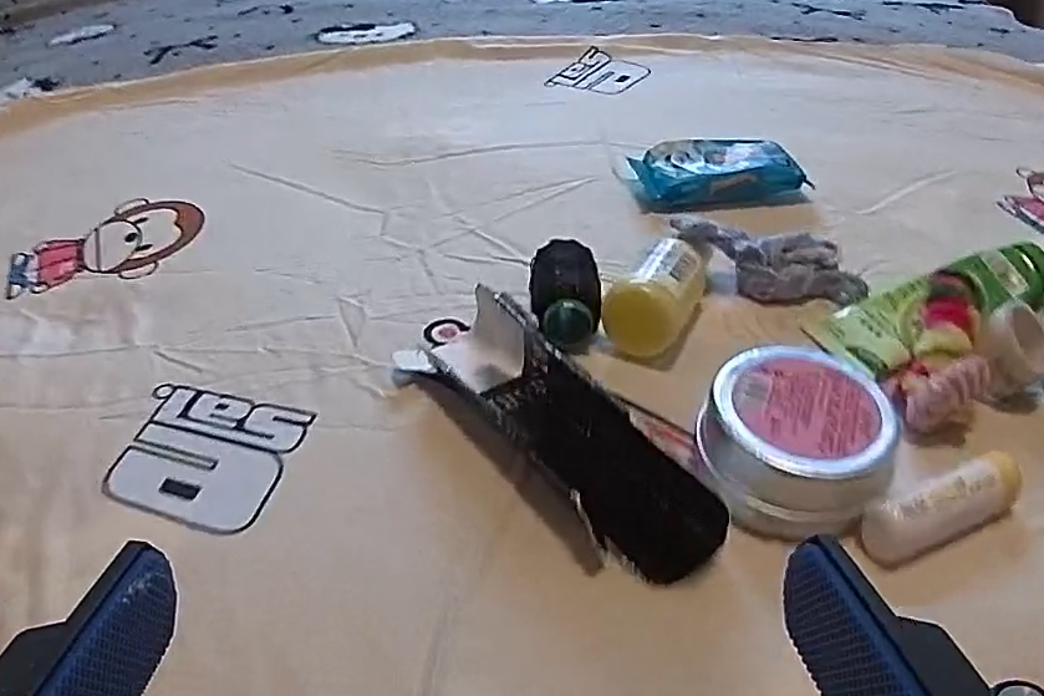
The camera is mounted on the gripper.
1. Quick check: is the yellow bottle at [652, 294] too wide for fingers that open to 7 centimeters?
no
2. If the robot picked up the black torn wrapper at [584, 441], which horizontal direction would it need to carry it to reach the pink lid at [801, 422]?
right
3. camera frame: the location of the yellow bottle at [652, 294] relative to the pink lid at [801, 422], as left/right, up/down, forward/back distances? Give it in cm. Use signs: + is right and down and forward.
-3.8, -4.2, 5.1
4. In the image, to move the yellow bottle at [652, 294] to the blue tissue pack at [714, 169], is the direction down or up?
up
5. Must the blue tissue pack at [714, 169] go left or right to be in the horizontal centre of the picture?
left
6. Using the black torn wrapper at [584, 441] as the origin, is the blue tissue pack at [714, 169] up or down along the image's vertical axis?
up
7. compared to the blue tissue pack at [714, 169], is the black torn wrapper at [584, 441] closer to or farther from the camera?
closer
